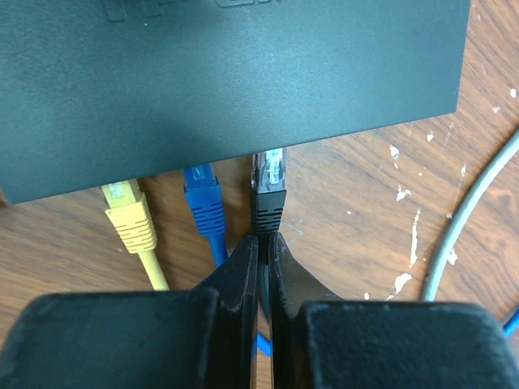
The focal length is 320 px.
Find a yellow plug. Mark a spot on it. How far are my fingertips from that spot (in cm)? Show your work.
Where the fingertips would meet: pixel (262, 237), depth ≈ 14.9 cm
Yellow plug: pixel (128, 215), depth ≈ 11.6 cm
Forward = object depth - fingertip depth = 11.6 - 14.9 = -3.3 cm
Right of the fingertips ≈ -4.9 cm
Down from the fingertips ≈ -1.2 cm
Total distance = √(forward² + right² + down²) = √((-3.3)² + (-4.9)² + (-1.2)²) = 6.0 cm
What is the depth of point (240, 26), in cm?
8.5
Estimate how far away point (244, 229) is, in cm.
14.9
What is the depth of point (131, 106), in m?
0.087
